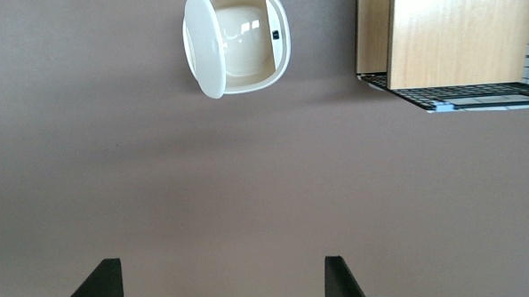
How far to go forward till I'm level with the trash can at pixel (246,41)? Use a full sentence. Depth-wise, along the approach, the trash can at pixel (246,41) lies in front of the fingers by 41.8 centimetres.
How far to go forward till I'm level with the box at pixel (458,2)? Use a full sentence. Depth-wise, along the approach, the box at pixel (458,2) lies in front of the fingers by 24.9 centimetres.
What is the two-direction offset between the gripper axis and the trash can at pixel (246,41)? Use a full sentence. The sideways and vertical offset from the gripper's axis to the trash can at pixel (246,41) is 0.5 centimetres right and 15.3 centimetres up.
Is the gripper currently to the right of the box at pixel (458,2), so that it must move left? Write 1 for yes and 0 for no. 0
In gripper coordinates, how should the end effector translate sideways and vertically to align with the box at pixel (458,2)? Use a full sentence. The alignment correction needed for the box at pixel (458,2) in the tool frame is 24.3 centimetres right and 17.2 centimetres up.
